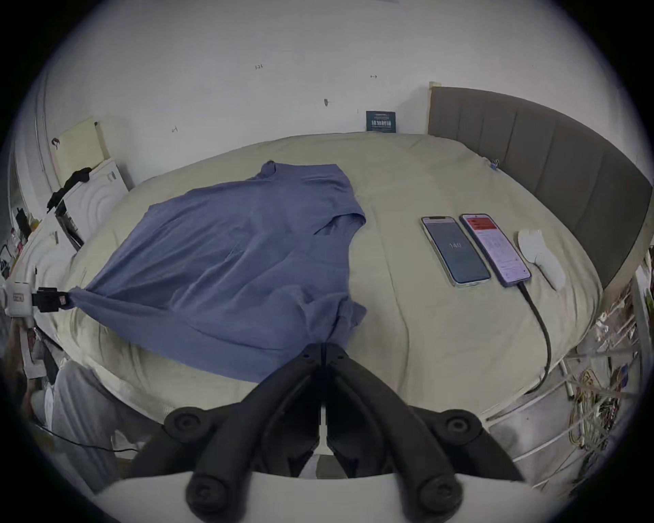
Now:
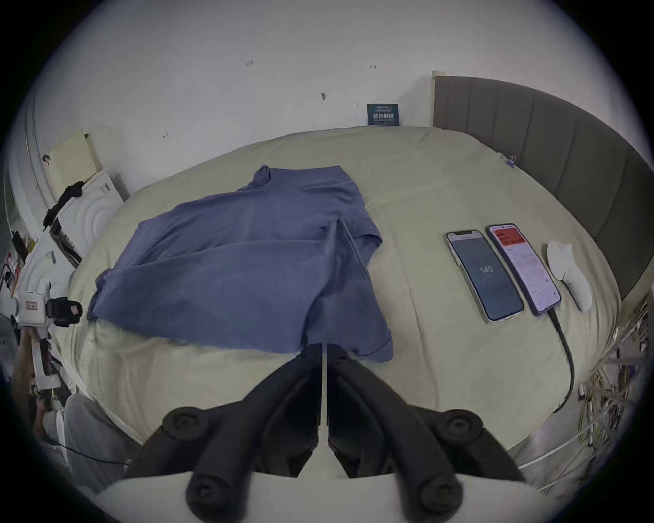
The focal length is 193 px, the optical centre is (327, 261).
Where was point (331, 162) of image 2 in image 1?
[329, 161]
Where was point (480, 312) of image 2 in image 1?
[447, 276]
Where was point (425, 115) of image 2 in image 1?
[421, 124]
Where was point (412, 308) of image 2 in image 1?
[387, 269]
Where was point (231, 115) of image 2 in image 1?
[238, 114]
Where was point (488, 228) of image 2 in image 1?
[462, 216]
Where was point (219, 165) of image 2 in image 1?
[226, 160]
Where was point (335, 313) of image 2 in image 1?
[324, 265]
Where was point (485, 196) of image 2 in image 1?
[463, 192]
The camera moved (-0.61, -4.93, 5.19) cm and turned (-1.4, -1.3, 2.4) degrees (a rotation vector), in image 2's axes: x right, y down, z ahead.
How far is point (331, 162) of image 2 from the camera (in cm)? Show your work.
Match in image 1: (329, 161)
Lens distortion: too large to triangulate
Depth: about 44.6 cm
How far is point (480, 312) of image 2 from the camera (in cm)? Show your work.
Match in image 1: (447, 276)
Lens distortion: too large to triangulate
Depth: about 16.8 cm
